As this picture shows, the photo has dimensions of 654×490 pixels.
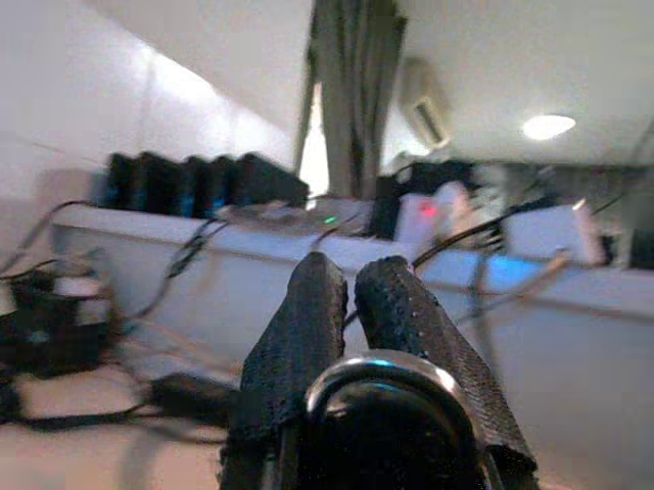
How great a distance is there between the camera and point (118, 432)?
0.422m

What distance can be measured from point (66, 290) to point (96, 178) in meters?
0.319

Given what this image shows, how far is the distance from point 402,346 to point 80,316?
0.621 metres

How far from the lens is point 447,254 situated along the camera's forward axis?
0.402m

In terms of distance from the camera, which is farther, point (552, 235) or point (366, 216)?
point (366, 216)

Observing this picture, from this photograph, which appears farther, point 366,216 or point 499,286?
point 366,216

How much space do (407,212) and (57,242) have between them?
0.627 meters

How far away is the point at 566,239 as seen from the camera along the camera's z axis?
1.120ft

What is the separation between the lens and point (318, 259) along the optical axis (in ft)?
0.314

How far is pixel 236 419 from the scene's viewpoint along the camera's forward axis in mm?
64

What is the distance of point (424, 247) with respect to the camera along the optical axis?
16.24 inches

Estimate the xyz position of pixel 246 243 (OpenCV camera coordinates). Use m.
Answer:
(-0.100, 0.004, 0.521)

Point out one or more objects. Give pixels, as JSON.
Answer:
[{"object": "black power strip", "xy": [192, 399]}]

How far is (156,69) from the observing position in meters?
0.896

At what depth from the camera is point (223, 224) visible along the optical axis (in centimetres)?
53.8

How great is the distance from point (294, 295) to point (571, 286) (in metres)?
0.355

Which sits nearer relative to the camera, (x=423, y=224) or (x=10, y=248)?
(x=423, y=224)

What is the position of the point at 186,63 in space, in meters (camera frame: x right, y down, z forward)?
(-0.328, -0.417, 0.959)
